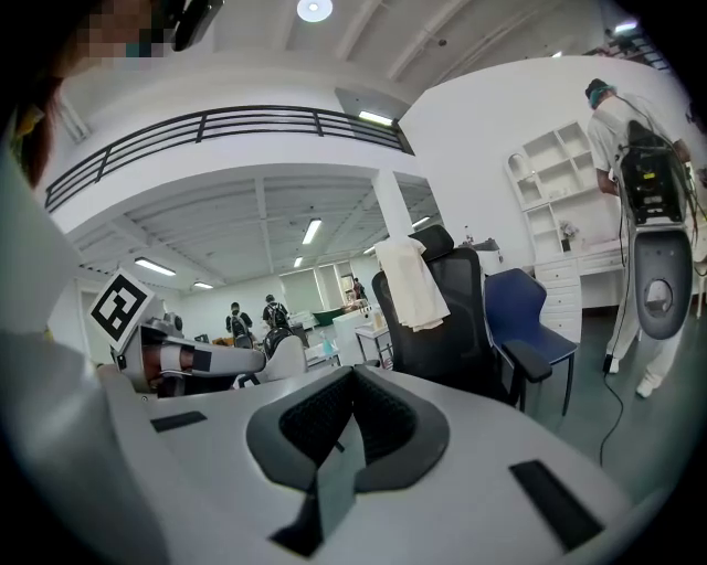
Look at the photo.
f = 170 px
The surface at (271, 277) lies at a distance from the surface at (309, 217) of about 3.4 m.
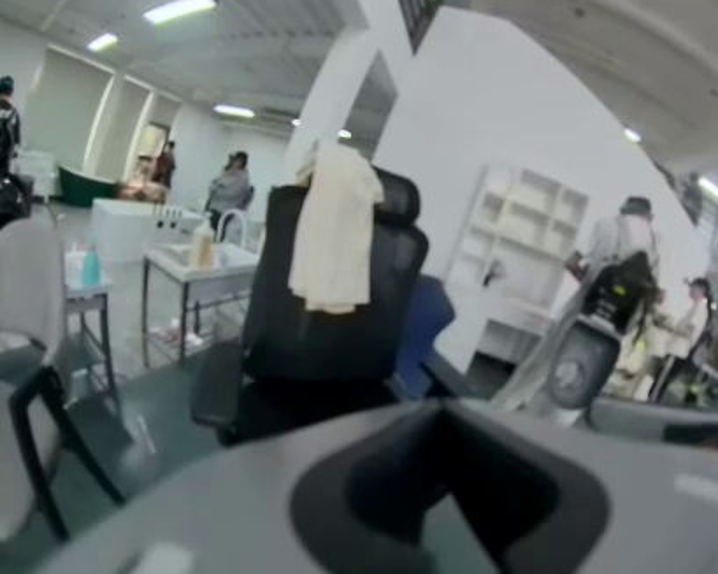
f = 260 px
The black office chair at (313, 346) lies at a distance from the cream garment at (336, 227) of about 0.4 m.
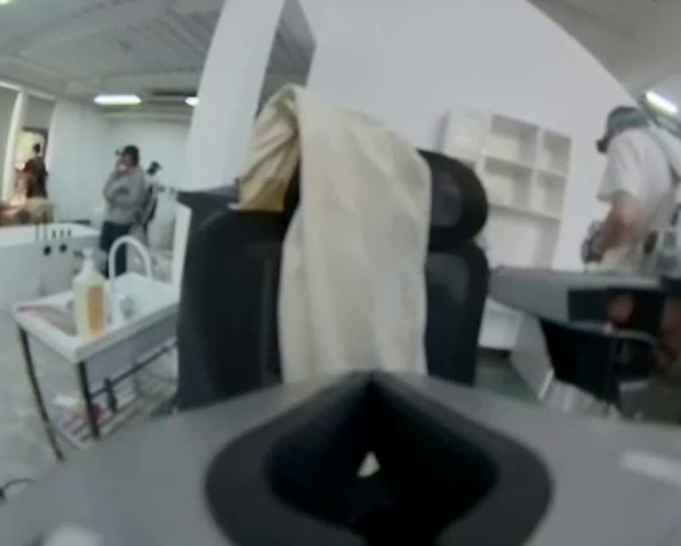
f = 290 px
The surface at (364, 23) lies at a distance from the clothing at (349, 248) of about 2.5 m.
